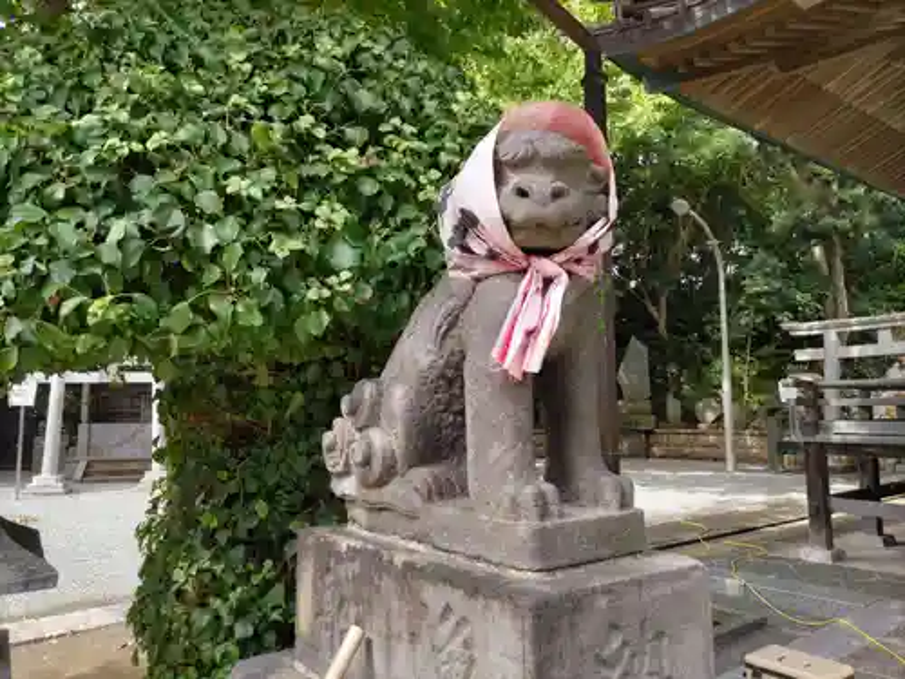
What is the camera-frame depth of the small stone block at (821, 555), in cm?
595.3
